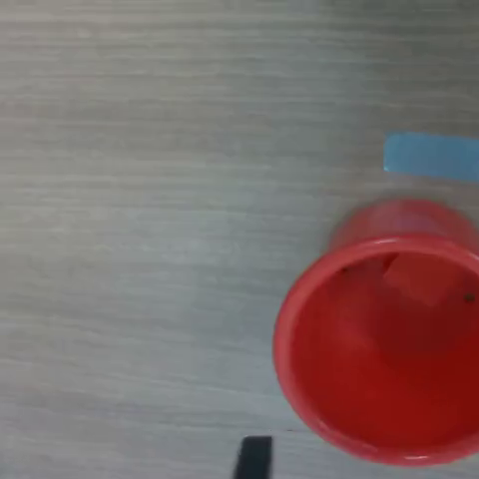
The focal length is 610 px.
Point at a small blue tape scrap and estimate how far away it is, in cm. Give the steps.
Position in the image: (457, 159)
Opposite edges: (434, 175), (439, 135)
Size in the image = sqrt((439 - 434)^2 + (175 - 135)^2) = 40 px
Real size: about 1.8 cm
Distance = focal length * real size / size in the image = 610 * 1.8 / 40 = 27.4 cm
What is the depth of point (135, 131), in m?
0.28
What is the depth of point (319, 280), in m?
0.21
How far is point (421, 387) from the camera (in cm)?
26.3
